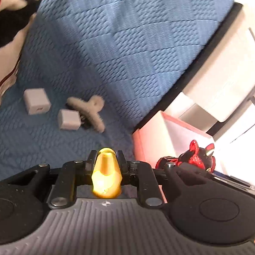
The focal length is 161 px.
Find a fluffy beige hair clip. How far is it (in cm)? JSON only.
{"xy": [90, 111], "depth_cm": 34.9}
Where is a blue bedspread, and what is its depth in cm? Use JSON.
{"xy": [107, 47], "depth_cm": 29.0}
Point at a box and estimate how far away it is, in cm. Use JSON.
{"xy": [152, 137], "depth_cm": 34.9}
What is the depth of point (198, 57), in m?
0.295
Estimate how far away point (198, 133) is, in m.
0.430
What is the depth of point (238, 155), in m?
0.458
